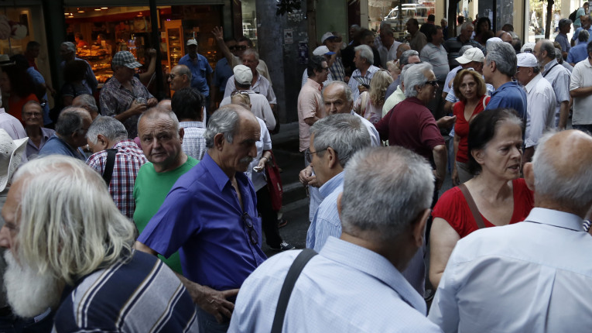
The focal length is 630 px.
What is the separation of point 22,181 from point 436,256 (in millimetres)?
1837

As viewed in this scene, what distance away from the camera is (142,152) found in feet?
15.0

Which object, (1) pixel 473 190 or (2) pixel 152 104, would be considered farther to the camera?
(2) pixel 152 104

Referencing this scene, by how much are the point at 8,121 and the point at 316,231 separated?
4.01 metres

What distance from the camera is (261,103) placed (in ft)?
24.7

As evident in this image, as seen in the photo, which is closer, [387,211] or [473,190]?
[387,211]

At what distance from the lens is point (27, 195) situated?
1.89 metres

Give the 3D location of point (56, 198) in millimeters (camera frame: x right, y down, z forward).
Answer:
(-702, 95, 1879)

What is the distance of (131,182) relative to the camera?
431 cm

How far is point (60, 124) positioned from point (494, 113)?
3.33m

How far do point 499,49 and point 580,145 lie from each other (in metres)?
4.05

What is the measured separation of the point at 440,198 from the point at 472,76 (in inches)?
126

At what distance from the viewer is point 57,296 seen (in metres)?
1.95

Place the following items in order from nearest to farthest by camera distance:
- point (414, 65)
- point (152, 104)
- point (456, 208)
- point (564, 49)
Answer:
point (456, 208), point (414, 65), point (152, 104), point (564, 49)

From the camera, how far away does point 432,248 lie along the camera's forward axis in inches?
118

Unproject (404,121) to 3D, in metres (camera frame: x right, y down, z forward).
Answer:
(0.96, -0.40, 5.53)

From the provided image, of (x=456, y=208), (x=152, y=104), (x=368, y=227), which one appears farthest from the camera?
(x=152, y=104)

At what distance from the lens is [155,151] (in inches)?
150

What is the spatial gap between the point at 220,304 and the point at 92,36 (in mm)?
9945

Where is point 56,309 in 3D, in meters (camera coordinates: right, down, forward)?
(-0.76, 0.45, 2.02)

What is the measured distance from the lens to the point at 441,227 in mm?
3014

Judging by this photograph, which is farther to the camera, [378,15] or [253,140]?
[378,15]

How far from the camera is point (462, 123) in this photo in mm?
6094
